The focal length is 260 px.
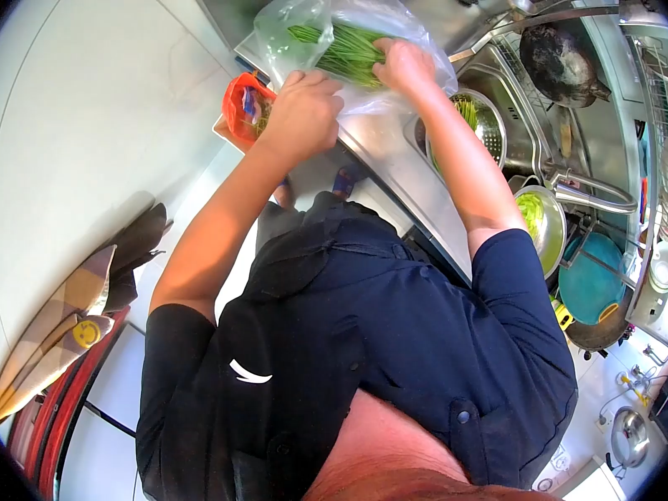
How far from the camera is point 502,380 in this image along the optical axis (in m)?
0.152

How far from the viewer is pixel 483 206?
0.960ft

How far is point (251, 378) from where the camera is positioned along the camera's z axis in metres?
0.184

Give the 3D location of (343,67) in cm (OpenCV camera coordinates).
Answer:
(1.7, -33.7, 38.5)

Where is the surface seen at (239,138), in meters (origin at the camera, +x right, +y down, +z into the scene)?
(-0.239, -0.278, 0.571)

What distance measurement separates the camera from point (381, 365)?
0.620ft

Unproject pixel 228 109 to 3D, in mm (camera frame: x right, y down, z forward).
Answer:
(-250, -327, 502)

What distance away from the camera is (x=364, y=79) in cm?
40.0

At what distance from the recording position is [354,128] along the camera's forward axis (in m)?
0.495

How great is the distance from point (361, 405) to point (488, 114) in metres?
0.870

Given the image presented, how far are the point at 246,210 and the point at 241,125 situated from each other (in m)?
0.408

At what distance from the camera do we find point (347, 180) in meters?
1.265

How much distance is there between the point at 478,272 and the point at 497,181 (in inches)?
4.90

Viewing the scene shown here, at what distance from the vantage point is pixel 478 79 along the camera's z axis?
556mm

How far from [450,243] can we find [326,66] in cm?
51.5

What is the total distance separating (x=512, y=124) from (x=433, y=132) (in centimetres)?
59.4

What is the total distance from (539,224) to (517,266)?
0.753 metres

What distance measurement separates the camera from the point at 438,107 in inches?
11.82
